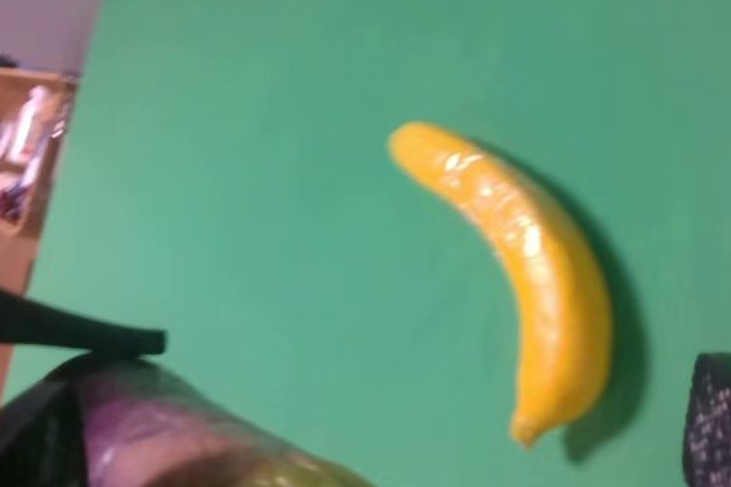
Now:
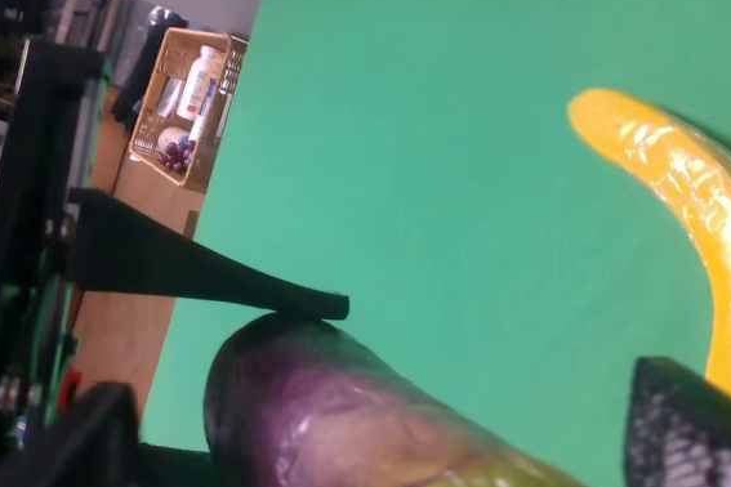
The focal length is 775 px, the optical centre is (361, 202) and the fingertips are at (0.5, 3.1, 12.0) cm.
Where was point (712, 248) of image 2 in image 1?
[516, 262]
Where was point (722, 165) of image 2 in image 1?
[522, 188]
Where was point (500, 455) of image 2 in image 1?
[285, 457]
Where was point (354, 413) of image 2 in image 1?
[155, 438]
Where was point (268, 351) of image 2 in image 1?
[81, 387]
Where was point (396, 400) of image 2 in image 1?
[197, 421]
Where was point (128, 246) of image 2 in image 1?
out of view
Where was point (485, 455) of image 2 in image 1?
[270, 459]
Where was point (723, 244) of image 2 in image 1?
[525, 259]
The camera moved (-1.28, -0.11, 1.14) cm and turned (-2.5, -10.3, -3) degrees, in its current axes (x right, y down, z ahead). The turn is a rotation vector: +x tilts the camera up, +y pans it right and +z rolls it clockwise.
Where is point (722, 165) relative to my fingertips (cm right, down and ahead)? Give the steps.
In image 1: (522, 188)
Lens distortion: too large to triangulate
Estimated depth: about 31.9 cm
Right of the camera: about 14.7 cm
Down from the camera: about -1.5 cm
From the fingertips = (right, down, depth) - fingertips = (14.7, -1.5, 31.9) - (0.5, 3.1, 12.0) = (14.2, -4.6, 19.9) cm
Between the fingers? no
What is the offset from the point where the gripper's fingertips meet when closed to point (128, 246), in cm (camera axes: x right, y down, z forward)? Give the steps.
In image 1: out of view, so can't triangulate
Estimated depth: about 18.7 cm
Right of the camera = (x - centre x) * depth / focal length = (128 - 361) * 18.7 / 775 = -5.6 cm
Down from the camera = (y - centre y) * depth / focal length = (246 - 202) * 18.7 / 775 = 1.1 cm
From the fingertips = (right, down, depth) - fingertips = (-5.6, 1.1, 18.7) - (0.5, 3.1, 12.0) = (-6.1, -2.0, 6.7) cm
Between the fingers? no
